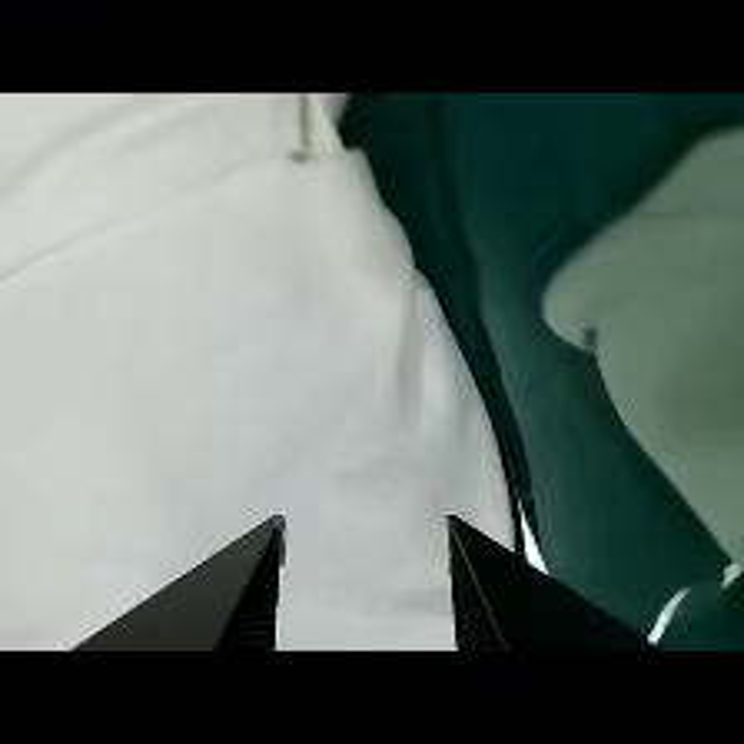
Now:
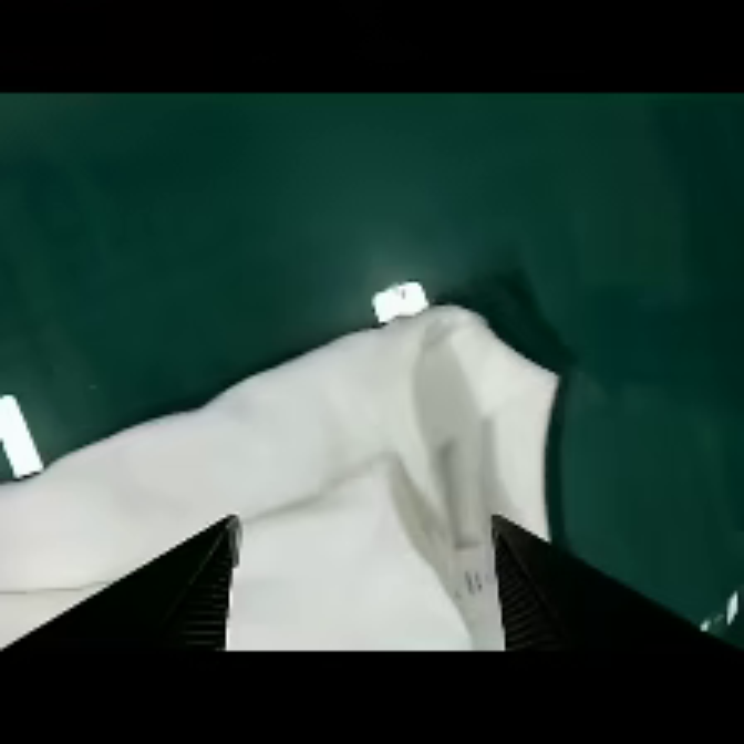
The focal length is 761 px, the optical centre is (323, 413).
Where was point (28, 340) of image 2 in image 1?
out of view
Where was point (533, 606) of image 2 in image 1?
on the gripper
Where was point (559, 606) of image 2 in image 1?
on the gripper
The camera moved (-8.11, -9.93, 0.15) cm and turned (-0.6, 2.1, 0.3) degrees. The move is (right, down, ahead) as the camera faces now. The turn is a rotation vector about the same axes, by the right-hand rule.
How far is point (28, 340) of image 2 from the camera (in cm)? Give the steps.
In image 1: out of view, so can't triangulate
Depth: about 39.8 cm
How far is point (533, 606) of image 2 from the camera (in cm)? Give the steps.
In image 1: it moves with the camera, so can't triangulate
Depth: about 16.2 cm
